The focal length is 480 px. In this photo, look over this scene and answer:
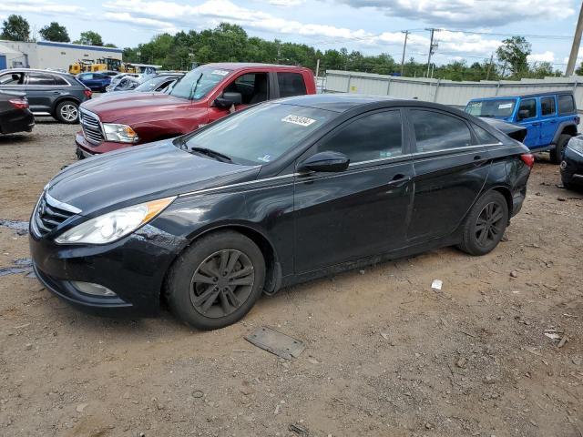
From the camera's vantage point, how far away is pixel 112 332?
10.8ft

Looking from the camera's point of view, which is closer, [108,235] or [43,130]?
[108,235]

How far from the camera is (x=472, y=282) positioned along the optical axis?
14.8ft

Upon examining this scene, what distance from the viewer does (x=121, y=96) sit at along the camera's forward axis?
24.5ft

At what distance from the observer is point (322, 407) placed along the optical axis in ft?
8.89

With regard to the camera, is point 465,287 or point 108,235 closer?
point 108,235

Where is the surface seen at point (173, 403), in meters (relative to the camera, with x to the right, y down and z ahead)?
(-0.65, 1.02, 2.67)

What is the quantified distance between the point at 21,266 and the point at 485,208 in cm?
444

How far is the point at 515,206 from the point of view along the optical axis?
5.27 meters

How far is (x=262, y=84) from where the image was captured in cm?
760

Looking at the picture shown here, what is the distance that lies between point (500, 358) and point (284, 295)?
167 cm

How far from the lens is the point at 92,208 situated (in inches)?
120

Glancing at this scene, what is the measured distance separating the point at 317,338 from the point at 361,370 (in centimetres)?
43

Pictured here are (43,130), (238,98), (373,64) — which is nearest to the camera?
(238,98)

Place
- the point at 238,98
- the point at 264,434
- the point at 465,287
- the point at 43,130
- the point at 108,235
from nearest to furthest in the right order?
1. the point at 264,434
2. the point at 108,235
3. the point at 465,287
4. the point at 238,98
5. the point at 43,130

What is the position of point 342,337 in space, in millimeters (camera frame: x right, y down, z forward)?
(359, 845, 3439)

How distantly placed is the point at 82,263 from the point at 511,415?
2675 millimetres

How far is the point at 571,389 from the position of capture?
303 cm

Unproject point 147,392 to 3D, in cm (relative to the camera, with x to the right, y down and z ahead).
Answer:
(-82, 99, 274)

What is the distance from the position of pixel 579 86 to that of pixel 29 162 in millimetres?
16141

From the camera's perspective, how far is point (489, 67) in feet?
164

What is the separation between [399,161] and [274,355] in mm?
1962

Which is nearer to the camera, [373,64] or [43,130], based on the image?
[43,130]
